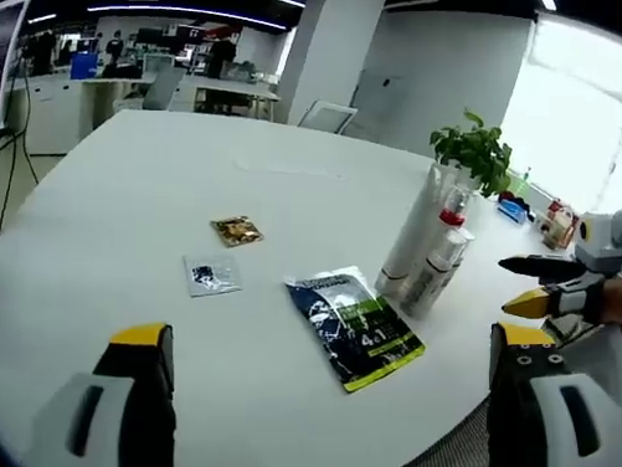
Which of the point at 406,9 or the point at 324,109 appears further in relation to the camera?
the point at 406,9

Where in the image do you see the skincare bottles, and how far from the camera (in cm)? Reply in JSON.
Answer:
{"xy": [431, 257], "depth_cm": 28.2}

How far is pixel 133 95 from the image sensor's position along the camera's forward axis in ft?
6.29

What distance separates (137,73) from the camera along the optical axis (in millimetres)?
1618

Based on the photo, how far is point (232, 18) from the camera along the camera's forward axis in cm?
381.4

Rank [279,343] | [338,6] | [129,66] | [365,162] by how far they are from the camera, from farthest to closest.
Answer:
1. [338,6]
2. [129,66]
3. [365,162]
4. [279,343]

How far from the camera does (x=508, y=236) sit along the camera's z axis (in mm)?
717

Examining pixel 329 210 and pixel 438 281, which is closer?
pixel 438 281

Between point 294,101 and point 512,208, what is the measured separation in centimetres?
241.4

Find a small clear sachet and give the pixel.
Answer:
(210, 275)

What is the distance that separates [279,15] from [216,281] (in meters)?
6.01

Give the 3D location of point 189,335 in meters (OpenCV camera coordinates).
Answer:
(-0.118, 0.100, 0.220)

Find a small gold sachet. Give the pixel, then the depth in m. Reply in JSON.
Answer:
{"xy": [236, 230], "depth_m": 0.380}

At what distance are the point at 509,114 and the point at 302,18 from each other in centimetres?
262.4

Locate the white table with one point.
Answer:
(104, 222)

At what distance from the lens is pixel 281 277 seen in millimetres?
326

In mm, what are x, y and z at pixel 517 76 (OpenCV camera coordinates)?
(1987, -1489, 1596)

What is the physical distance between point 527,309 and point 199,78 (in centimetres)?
324.5

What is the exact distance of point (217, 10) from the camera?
140.19 inches

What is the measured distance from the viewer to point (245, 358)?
0.724 ft

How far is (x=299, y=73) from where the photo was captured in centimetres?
245.8
